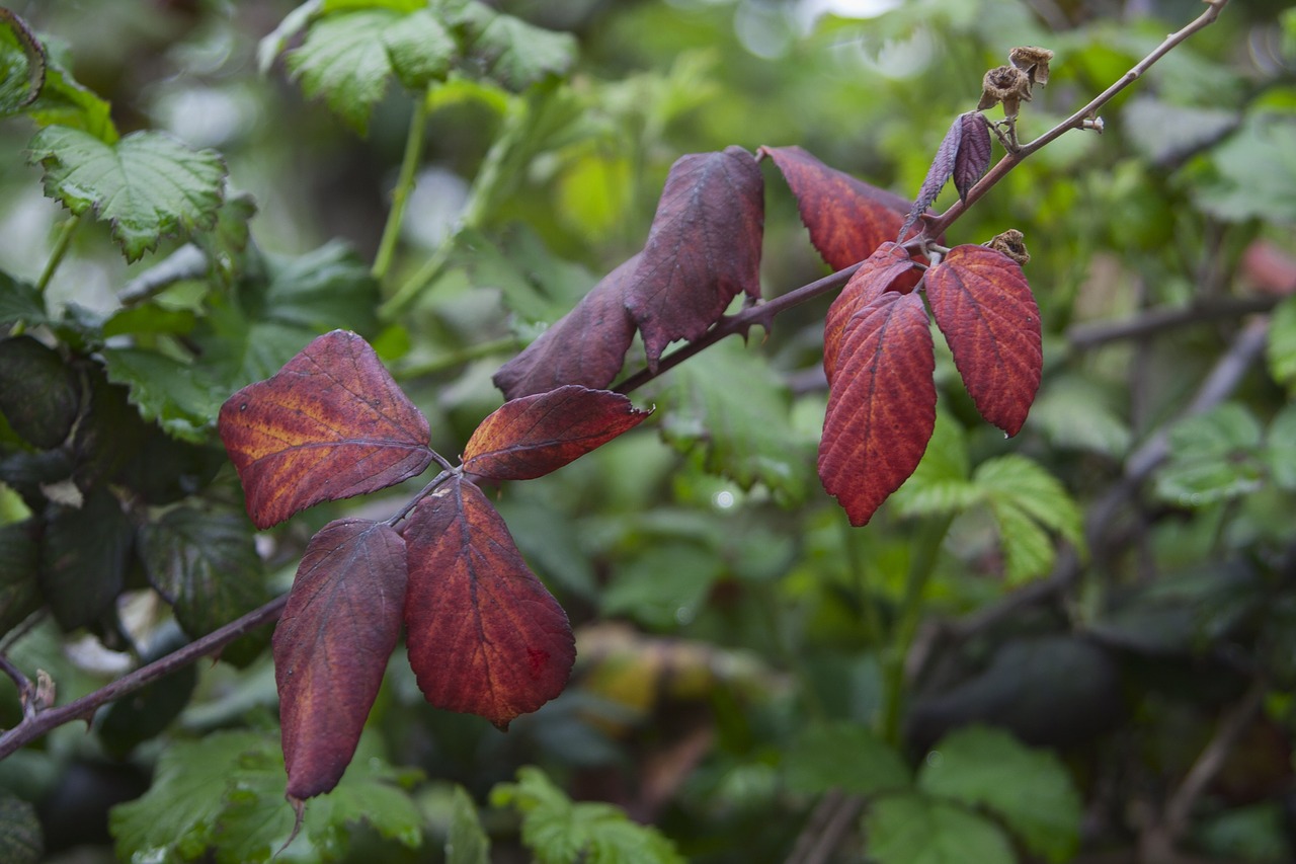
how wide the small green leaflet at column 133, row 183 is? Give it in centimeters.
2.8
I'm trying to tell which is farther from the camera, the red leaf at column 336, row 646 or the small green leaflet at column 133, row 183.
small green leaflet
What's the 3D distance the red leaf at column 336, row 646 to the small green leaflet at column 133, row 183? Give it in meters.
0.134
